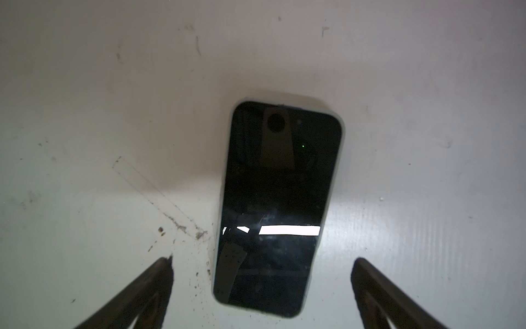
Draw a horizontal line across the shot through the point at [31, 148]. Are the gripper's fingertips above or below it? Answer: below
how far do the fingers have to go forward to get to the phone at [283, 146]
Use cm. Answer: about 5.2 cm
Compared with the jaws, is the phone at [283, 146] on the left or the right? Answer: right
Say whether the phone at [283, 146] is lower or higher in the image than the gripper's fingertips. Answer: higher
